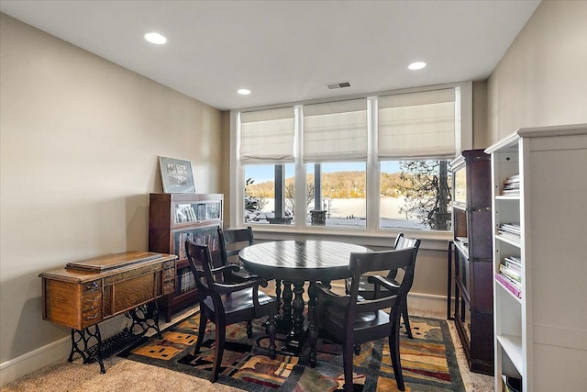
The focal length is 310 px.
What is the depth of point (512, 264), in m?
1.750
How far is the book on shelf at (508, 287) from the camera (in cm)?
169.8
